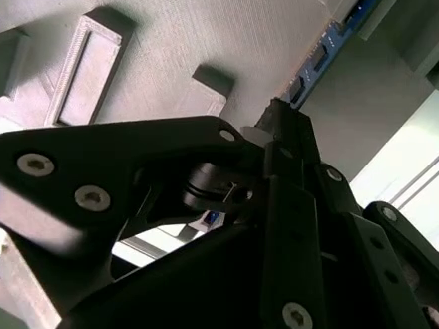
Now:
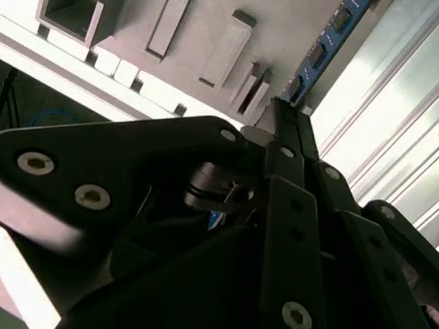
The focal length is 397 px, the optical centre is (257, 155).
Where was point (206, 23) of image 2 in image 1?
[152, 83]
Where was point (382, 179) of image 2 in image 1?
hidden
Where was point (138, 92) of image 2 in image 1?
hidden
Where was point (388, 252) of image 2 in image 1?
on the gripper
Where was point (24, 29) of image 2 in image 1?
out of view
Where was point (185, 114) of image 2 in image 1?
hidden
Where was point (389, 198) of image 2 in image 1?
hidden
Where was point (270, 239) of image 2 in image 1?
on the gripper
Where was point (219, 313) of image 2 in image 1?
on the gripper
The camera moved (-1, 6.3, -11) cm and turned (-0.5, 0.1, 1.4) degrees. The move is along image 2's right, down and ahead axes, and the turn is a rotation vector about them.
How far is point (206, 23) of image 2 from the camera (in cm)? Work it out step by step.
Match in image 1: (152, 83)
Lens distortion: small
Corrected for the turn = (152, 83) rotated by (0.5, -0.1, -1.4) degrees = (149, 82)
Shift in y = 82 - 23 = 59 px
Pixels from centre = 82 - 155 = -73 px
Depth = (focal length × move down - pixels from centre × move ahead) / shift = (397 × 6.3 - (-73) × (-11)) / 59 = (2501.1 - 803) / 59 = 1698.1 / 59 = 28.8 cm
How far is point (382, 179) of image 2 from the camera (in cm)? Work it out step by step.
Match in image 1: hidden, so can't triangulate
Depth by eye ≈ 34.8 cm
